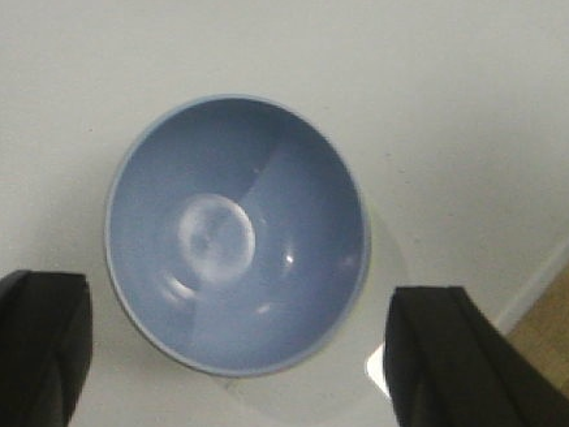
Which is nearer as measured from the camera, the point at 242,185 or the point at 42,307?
the point at 42,307

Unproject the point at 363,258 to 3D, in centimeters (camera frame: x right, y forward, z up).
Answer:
(3.8, 31.4, -2.2)

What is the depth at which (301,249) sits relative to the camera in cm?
34.9

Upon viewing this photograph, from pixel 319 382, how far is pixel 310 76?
0.601 feet

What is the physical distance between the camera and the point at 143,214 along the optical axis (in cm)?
33.2

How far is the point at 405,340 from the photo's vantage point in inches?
4.11

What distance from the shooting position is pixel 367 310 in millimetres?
373

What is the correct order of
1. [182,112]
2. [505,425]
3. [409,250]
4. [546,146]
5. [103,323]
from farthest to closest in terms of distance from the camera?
1. [546,146]
2. [409,250]
3. [103,323]
4. [182,112]
5. [505,425]

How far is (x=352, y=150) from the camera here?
39.3cm

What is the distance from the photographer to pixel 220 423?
34.4 cm

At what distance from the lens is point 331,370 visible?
36.2 centimetres

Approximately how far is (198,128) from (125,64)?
8.3 centimetres

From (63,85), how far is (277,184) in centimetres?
14.2

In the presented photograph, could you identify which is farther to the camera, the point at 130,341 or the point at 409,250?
the point at 409,250

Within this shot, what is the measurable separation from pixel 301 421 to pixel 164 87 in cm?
20.6

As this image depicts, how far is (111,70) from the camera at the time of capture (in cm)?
37.7

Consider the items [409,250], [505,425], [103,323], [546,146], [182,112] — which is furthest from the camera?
[546,146]

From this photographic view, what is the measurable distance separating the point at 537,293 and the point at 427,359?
0.32m

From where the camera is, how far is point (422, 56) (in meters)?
0.42

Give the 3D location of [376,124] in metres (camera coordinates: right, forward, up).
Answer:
(0.058, 0.399, 0.056)

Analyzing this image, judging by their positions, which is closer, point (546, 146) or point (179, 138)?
point (179, 138)

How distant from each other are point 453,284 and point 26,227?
0.807ft

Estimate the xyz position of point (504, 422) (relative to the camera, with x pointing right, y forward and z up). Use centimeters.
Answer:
(2.7, 8.3, -2.6)
